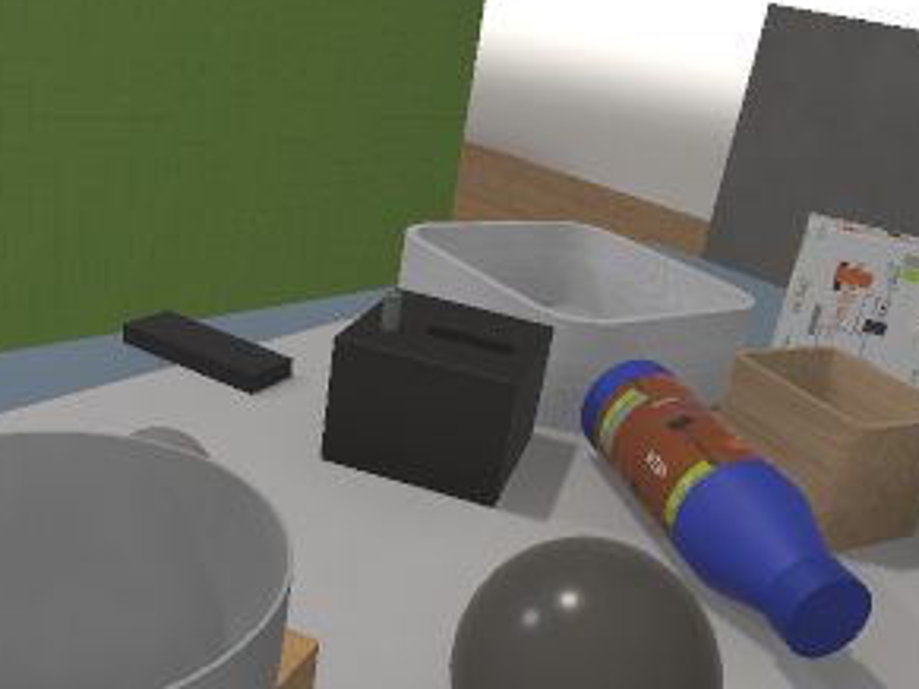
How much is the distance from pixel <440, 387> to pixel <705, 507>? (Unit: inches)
4

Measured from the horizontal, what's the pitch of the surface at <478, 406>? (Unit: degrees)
90

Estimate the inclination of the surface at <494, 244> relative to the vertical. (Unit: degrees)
0

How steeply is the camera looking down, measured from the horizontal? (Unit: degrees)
21

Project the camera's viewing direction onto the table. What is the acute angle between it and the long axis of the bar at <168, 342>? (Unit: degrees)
65

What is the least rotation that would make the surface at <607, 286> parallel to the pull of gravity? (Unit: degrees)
0

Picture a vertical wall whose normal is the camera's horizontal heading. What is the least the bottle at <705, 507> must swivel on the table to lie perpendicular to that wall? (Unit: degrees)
19

